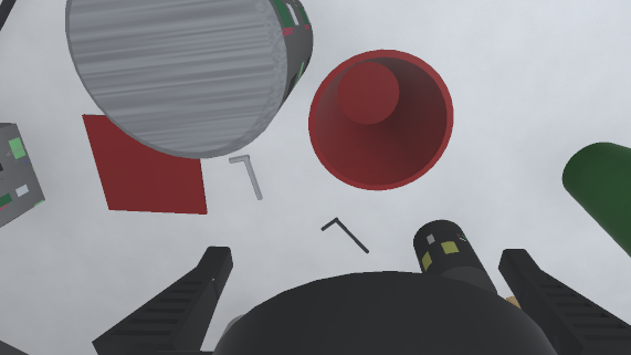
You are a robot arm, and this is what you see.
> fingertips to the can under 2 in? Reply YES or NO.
NO.
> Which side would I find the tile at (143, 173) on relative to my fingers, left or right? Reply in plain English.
To reach the tile at (143, 173), the hand has to go left.
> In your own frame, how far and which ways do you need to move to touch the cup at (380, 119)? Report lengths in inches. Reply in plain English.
The move that takes the tool tip to the cup at (380, 119), in its own frame, is 0.7 in right, 0.7 in up and 4.7 in forward.
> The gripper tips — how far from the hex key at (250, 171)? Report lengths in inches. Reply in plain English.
The distance from the fingertips to the hex key at (250, 171) is 5.6 in.
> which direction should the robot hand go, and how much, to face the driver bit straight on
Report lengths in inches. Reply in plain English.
You point straight at the driver bit after moving 8.3 in left and 3.4 in up.
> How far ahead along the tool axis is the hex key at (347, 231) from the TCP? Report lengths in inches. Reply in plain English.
The approach-axis offset between the TCP and the hex key at (347, 231) is 4.7 in.
